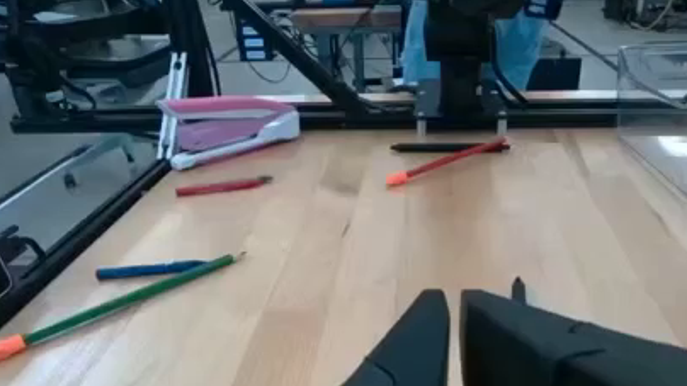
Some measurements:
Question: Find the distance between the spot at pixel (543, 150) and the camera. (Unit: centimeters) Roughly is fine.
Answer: 65 centimeters

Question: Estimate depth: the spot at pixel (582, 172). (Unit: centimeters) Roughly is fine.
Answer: 58 centimeters

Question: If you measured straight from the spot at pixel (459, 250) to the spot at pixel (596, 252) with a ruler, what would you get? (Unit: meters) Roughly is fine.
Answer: 0.11 meters

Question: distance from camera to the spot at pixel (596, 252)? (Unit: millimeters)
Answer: 437 millimeters

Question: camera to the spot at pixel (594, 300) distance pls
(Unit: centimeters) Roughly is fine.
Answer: 38 centimeters

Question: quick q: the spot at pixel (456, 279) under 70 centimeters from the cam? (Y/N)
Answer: Y

